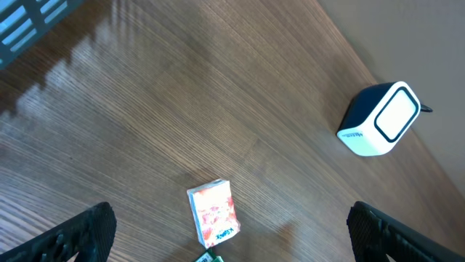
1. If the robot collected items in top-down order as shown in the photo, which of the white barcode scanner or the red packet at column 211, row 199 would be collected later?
the red packet
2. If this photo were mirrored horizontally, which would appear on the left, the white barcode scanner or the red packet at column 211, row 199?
the white barcode scanner
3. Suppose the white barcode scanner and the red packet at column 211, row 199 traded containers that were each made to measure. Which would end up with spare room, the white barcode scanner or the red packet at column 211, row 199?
the red packet
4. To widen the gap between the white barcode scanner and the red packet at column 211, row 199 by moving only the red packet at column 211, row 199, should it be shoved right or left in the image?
left
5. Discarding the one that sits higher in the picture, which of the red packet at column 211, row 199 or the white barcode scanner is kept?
the red packet
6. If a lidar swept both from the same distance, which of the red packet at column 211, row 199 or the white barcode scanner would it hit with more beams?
the white barcode scanner
